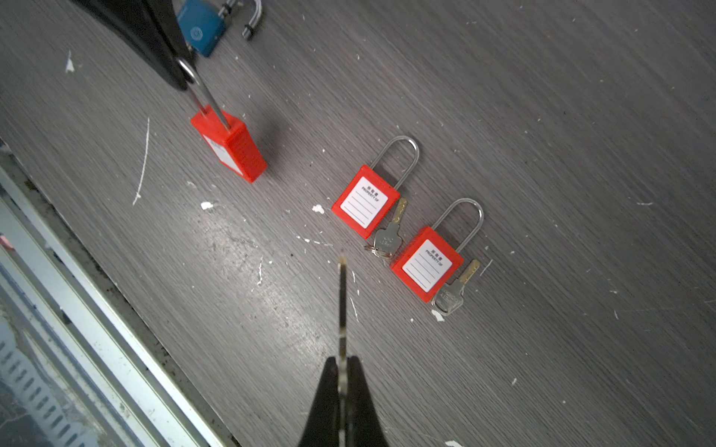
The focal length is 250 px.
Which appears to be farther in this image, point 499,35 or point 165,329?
point 165,329

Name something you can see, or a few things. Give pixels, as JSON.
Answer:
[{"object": "key", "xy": [341, 302]}]

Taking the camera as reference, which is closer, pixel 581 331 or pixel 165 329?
pixel 581 331

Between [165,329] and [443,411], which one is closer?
[443,411]

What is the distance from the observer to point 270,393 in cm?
23.0

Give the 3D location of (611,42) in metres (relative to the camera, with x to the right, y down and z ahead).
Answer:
(0.224, -0.143, 0.210)

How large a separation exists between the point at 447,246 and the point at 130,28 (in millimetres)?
223

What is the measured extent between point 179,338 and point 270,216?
0.139 meters

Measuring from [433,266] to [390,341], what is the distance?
0.246ft

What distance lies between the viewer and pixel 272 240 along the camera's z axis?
0.230 meters

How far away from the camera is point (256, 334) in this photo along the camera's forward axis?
0.758 ft

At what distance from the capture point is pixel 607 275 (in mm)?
209

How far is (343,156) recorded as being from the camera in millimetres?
226

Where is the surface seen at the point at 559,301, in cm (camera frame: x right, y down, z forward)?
(18.3, 6.0, 21.2)

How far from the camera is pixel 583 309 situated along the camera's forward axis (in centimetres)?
21.0

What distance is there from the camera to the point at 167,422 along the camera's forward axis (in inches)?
9.25

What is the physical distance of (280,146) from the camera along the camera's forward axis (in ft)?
0.754

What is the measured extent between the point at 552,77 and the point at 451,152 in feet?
0.335
